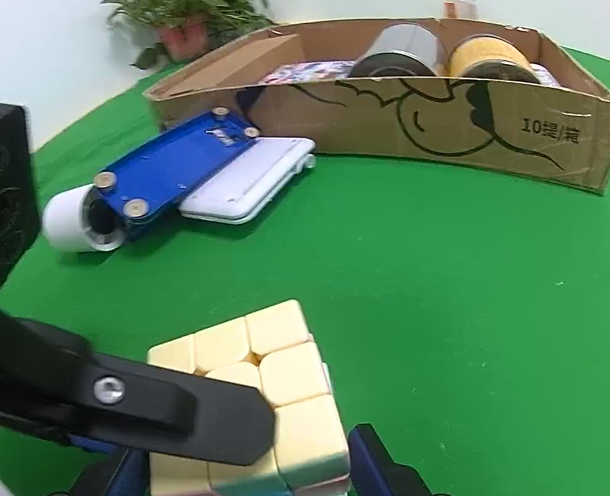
Input: Point to a blue case.
Output: <179, 172>
Input: Find the table. Give the pixel, then the depth in cm.
Output: <525, 301>, 17.4 cm
Input: So how far away from us is the cardboard box at <432, 129> in this picture?
Output: 26.3 cm
Input: Where in the image do you see a white roll, and how far from the camera (in cm)?
Output: <71, 218>, 25.1 cm
Input: The spot at pixel <299, 493> vs the spot at pixel <436, 163>: is the first one nearer the camera? (Y/N)
Output: Y
